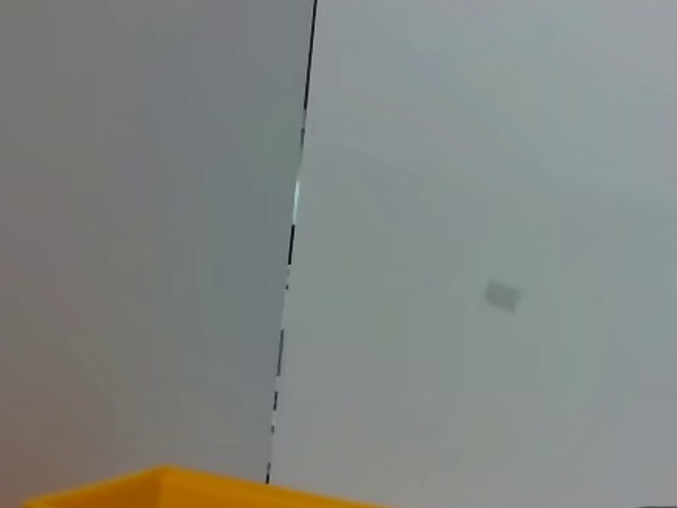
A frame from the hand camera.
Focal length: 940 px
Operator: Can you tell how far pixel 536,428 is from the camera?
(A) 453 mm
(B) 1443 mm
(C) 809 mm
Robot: C
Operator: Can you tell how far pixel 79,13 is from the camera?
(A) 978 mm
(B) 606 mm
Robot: B
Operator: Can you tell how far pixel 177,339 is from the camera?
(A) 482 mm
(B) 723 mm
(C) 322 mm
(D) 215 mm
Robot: B
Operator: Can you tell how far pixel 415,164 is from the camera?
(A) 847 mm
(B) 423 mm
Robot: A
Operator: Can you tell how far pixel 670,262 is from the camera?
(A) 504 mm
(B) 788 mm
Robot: B
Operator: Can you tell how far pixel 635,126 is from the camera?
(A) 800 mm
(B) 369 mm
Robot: A
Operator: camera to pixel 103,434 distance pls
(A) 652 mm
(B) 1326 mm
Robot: A
